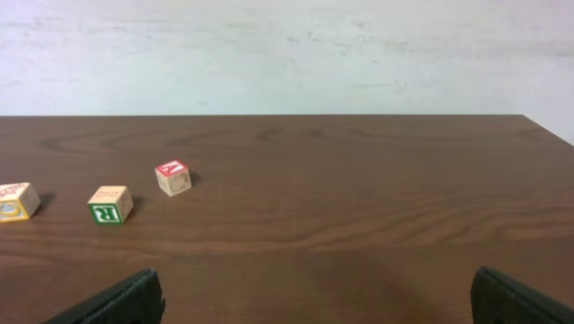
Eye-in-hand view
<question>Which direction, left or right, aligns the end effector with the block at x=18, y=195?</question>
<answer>left</answer>
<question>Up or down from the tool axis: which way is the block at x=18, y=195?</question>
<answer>down</answer>
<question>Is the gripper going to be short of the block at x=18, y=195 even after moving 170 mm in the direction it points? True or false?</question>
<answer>true</answer>
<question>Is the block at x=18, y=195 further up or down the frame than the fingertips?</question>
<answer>up</answer>
